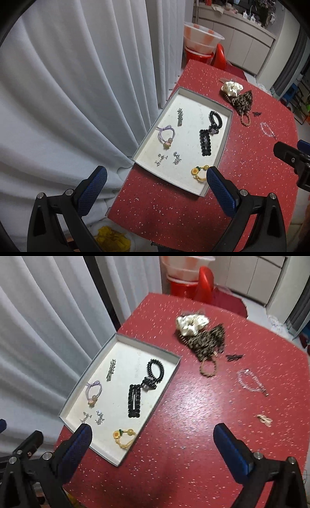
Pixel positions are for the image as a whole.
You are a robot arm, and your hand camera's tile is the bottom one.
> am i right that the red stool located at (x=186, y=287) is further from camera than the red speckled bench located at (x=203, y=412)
yep
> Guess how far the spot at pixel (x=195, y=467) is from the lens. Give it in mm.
about 267 millimeters
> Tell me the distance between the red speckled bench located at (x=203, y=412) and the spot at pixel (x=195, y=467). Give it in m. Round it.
about 0.13 meters
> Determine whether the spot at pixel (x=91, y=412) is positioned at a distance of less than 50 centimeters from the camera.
yep
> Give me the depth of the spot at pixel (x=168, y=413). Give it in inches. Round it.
about 13 inches
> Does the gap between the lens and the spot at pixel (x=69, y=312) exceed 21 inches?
nope
